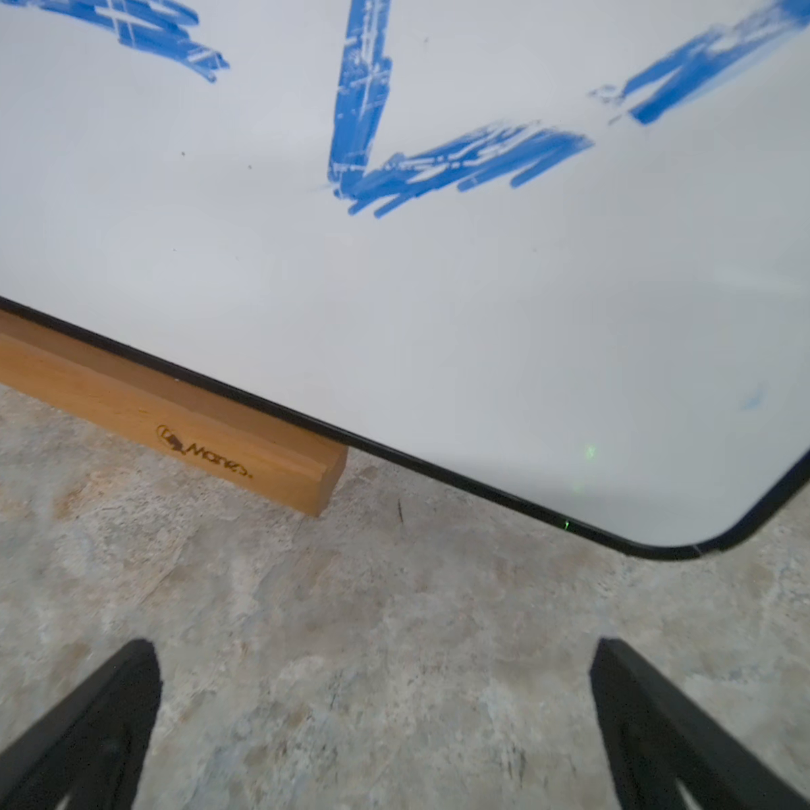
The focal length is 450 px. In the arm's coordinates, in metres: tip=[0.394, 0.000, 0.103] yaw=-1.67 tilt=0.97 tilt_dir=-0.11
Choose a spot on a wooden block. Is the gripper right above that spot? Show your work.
Wooden block: pixel (229, 440)
Where the gripper would land: (380, 670)
Offset right in the image ~ -0.050 m
Offset up in the image ~ 0.060 m
Image right, in the arm's axes = (cos(yaw), sin(yaw)) = (cos(-1.67), sin(-1.67)) = (-0.099, -0.995)
Image up, in the arm's axes = (-sin(yaw), cos(yaw)) = (0.995, -0.099)
Move = offset right * image right + offset up * image up = -0.050 * (-0.099, -0.995) + 0.060 * (0.995, -0.099) = (0.065, 0.044) m
Goal = tip + move = (0.394, 0.000) + (0.065, 0.044) = (0.459, 0.044) m
Distance to move = sqrt(0.065**2 + 0.044**2) = 0.078 m
Lined up (within 0.02 m)? 0.078 >= 0.02, so no
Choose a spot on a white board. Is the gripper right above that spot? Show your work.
White board: pixel (611, 327)
Where the gripper would land: (380, 670)
Offset right in the image ~ 0.055 m
Offset up in the image ~ 0.068 m
Image right, in the arm's axes = (cos(yaw), sin(yaw)) = (cos(-1.67), sin(-1.67)) = (-0.099, -0.995)
Image up, in the arm's axes = (-sin(yaw), cos(yaw)) = (0.995, -0.099)
Move = offset right * image right + offset up * image up = 0.055 * (-0.099, -0.995) + 0.068 * (0.995, -0.099) = (0.062, -0.061) m
Goal = tip + move = (0.394, 0.000) + (0.062, -0.061) = (0.456, -0.061) m
Distance to move = sqrt(0.062**2 + (-0.061)**2) = 0.087 m
Lined up (within 0.02 m)? 0.087 >= 0.02, so no
